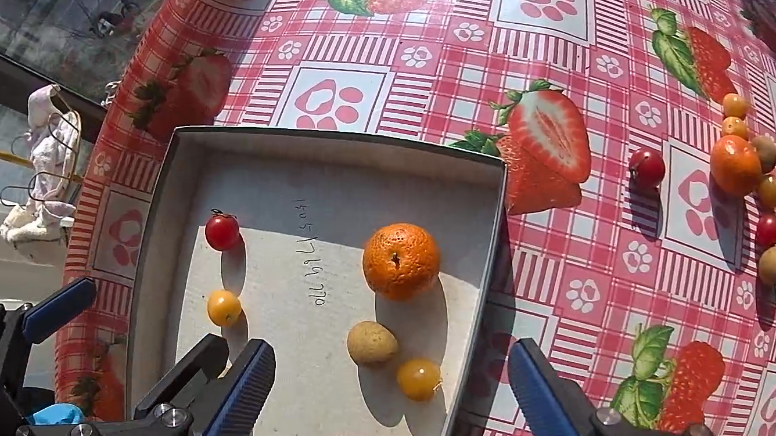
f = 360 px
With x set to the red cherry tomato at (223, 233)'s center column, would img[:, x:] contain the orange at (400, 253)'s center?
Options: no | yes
yes

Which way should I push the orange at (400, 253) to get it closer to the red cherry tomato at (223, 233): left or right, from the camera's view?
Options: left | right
left

